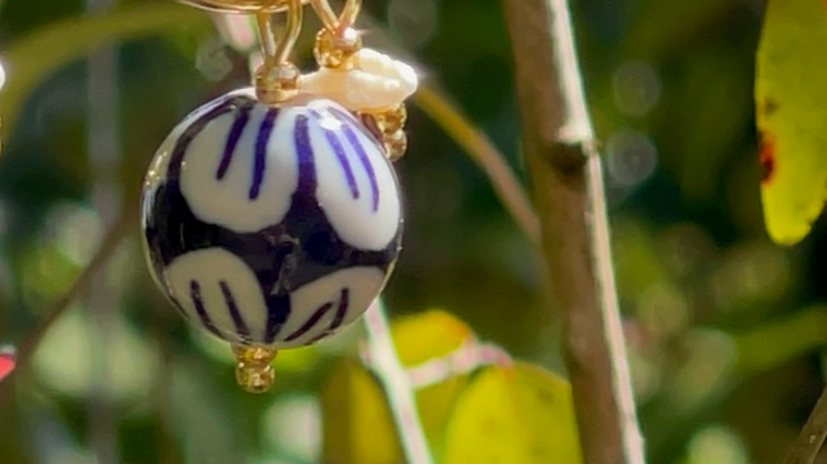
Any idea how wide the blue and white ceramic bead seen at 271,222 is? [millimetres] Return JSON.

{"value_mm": 14}

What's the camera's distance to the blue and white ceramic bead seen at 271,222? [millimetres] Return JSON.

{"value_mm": 203}

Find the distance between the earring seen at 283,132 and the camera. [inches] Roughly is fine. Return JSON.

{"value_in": 8}

